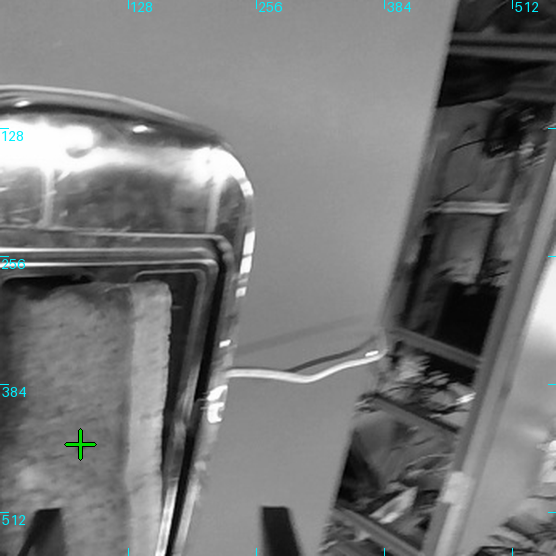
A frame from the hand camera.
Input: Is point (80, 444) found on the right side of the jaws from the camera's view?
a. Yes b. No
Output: b
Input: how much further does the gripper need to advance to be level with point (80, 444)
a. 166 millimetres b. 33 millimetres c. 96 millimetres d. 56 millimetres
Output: b
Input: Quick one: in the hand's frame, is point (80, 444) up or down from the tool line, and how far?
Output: 14 millimetres up
